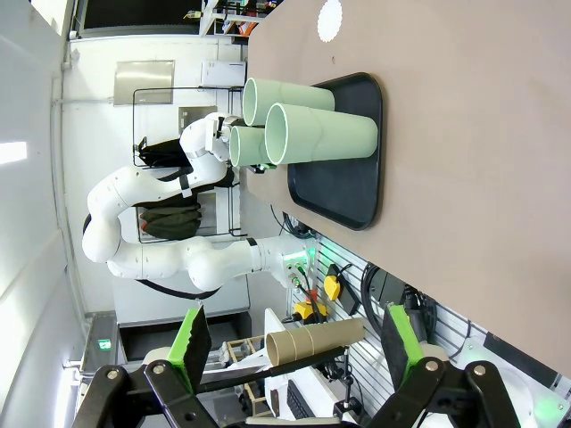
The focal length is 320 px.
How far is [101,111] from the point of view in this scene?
12.079 feet

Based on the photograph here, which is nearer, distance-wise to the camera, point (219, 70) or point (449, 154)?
point (449, 154)

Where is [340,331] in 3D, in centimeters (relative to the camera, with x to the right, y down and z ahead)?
(13.7, 27.7, 78.5)

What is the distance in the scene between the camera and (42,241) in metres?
3.07

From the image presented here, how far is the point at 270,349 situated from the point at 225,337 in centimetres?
476.1

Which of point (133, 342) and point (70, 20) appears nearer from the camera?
point (70, 20)

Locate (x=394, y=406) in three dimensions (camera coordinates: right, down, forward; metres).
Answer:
(0.036, 0.061, 0.091)

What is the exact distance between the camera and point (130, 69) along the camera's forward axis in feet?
12.00

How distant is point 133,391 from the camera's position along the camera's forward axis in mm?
112

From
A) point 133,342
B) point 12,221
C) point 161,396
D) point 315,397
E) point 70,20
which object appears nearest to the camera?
point 161,396

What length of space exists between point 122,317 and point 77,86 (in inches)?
137.89

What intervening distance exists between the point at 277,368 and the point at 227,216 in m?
3.81

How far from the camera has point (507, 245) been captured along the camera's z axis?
28.7 centimetres

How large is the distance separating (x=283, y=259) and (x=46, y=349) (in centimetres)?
334.9

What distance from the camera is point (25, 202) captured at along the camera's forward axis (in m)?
2.67

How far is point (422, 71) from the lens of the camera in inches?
14.53

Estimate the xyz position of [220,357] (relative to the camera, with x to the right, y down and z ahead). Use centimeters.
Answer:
(-81.9, 166.6, 370.4)

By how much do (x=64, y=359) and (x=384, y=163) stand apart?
4294 millimetres

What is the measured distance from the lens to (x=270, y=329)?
1.33m

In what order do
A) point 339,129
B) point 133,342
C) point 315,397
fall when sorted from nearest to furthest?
1. point 339,129
2. point 315,397
3. point 133,342

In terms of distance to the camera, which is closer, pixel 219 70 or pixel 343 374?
pixel 343 374

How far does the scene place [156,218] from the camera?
12.592 feet

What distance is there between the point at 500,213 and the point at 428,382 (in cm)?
27.2
